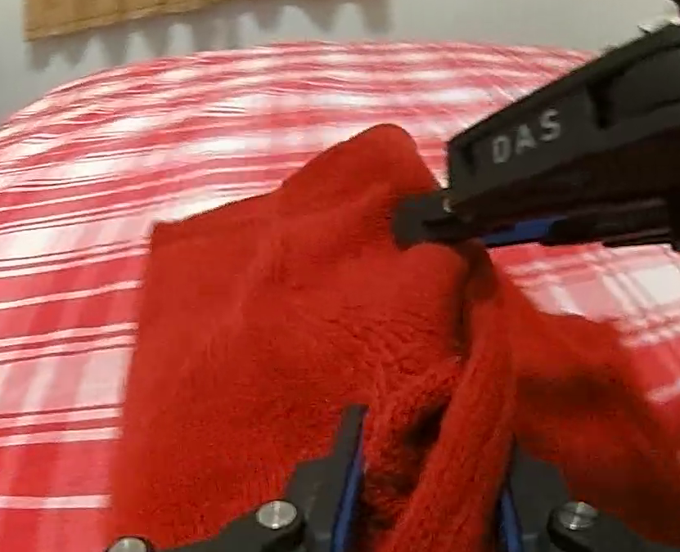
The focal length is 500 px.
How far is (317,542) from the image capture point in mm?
73

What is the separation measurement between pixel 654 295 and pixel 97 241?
1.352 ft

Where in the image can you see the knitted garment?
(311, 342)

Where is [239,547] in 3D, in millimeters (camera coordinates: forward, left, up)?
(69, 17, -42)

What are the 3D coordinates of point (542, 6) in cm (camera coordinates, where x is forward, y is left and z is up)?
(177.2, -80.4, 116.2)

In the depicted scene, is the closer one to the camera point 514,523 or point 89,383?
point 514,523

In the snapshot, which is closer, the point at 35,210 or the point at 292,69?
the point at 35,210

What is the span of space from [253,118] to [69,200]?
25.8 centimetres

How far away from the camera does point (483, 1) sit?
5.798ft

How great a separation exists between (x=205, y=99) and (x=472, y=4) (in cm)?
153.5

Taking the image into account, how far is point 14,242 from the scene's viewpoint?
1.247 feet

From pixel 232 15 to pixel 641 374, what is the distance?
76.50 inches

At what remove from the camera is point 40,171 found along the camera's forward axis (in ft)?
1.709

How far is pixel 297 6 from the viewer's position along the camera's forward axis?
174.5cm

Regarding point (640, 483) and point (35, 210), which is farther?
point (35, 210)

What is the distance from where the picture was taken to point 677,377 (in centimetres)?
22.4

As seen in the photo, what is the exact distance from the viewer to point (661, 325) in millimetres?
258

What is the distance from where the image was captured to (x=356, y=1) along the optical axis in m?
1.752
